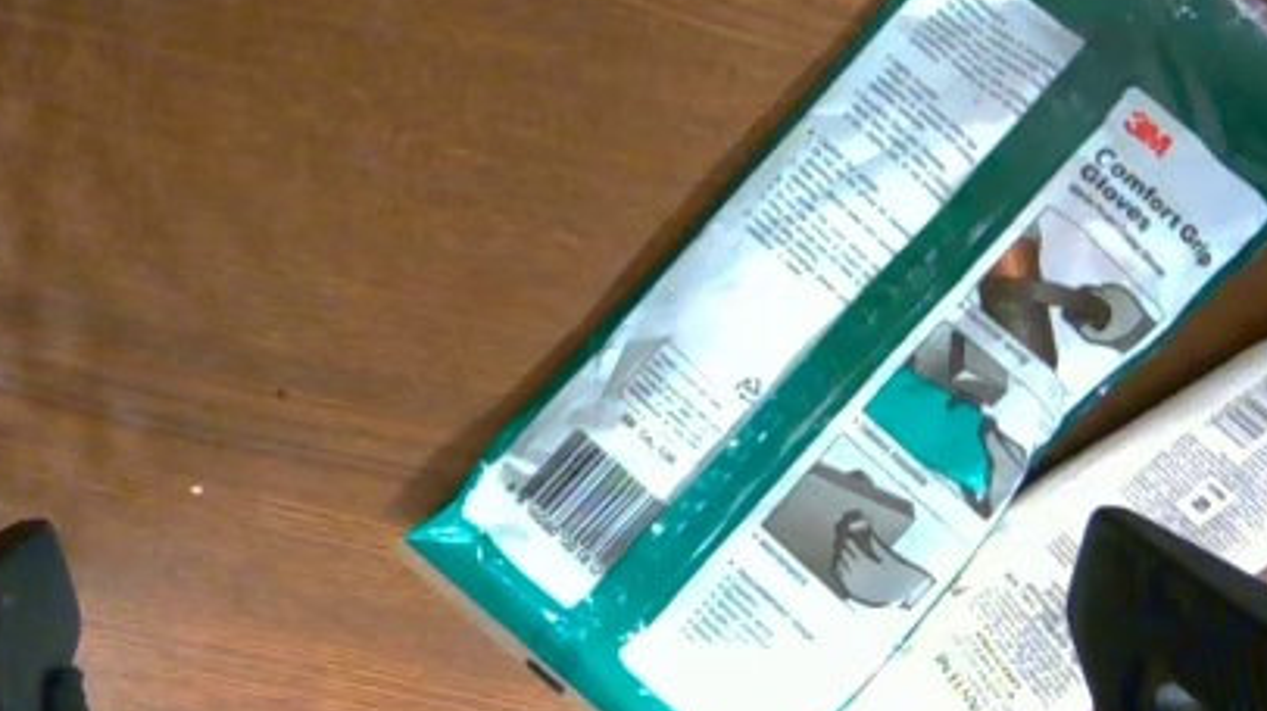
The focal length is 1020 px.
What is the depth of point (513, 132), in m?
0.325
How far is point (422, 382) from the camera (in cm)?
32.7
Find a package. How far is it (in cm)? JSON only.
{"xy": [1071, 129], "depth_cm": 31.9}
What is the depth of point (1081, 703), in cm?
30.2
